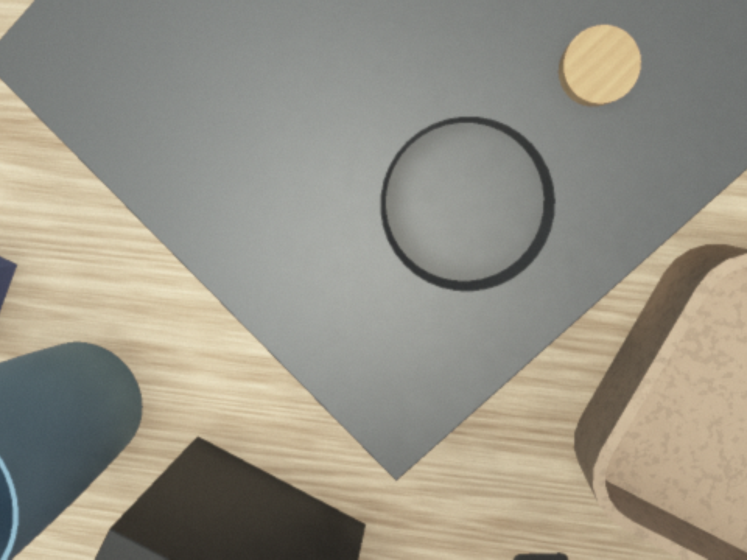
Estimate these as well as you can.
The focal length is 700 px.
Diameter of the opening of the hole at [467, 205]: 0.04 metres
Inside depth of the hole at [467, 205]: 0.02 metres
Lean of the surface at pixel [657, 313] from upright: 0 deg
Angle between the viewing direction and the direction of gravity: 10 deg
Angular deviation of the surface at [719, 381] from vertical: 90 deg
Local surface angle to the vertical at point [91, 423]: 2 deg
